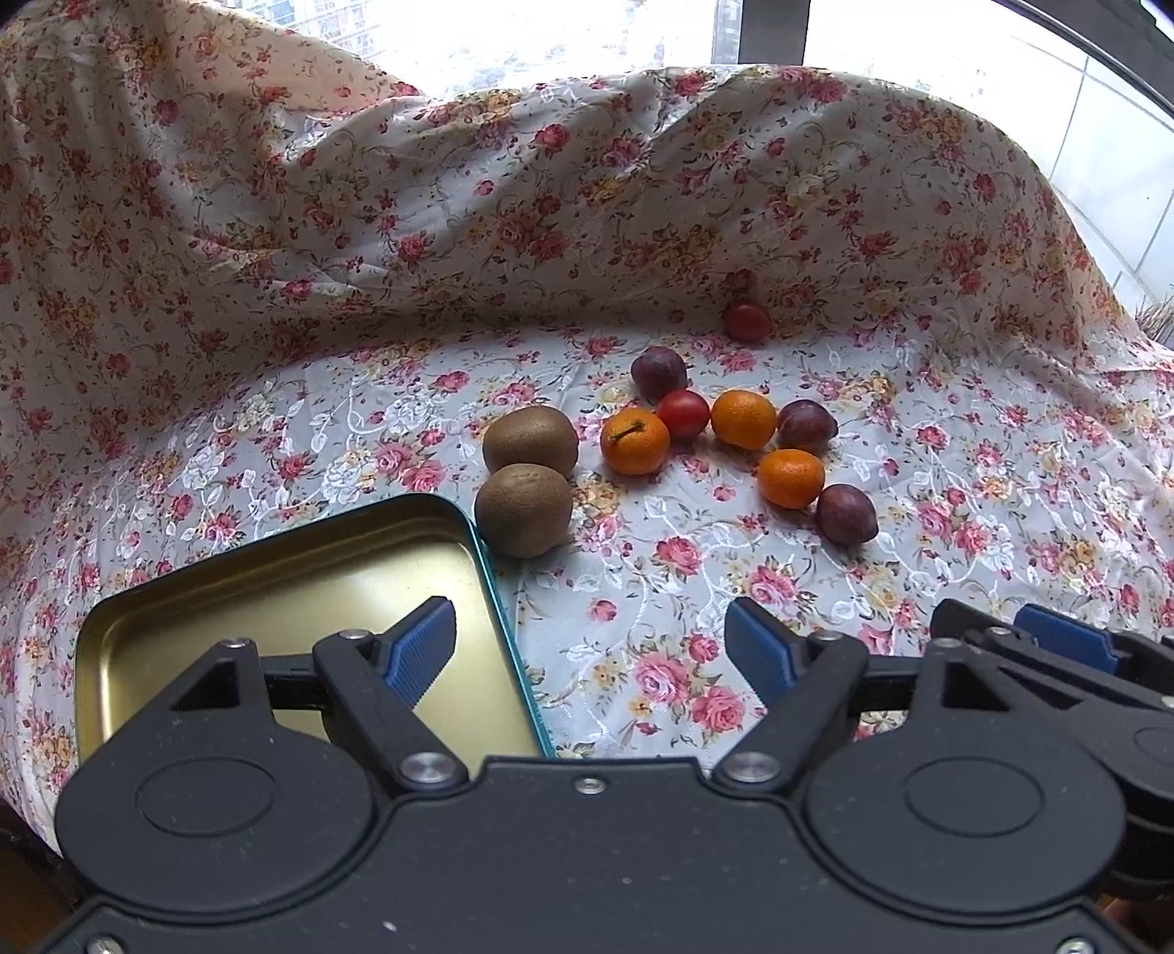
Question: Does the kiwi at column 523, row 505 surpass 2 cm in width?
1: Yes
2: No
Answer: 1

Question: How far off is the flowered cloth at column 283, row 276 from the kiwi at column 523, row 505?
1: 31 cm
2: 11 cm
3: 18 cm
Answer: 1

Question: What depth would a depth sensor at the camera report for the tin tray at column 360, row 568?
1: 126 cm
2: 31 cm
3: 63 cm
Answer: 2

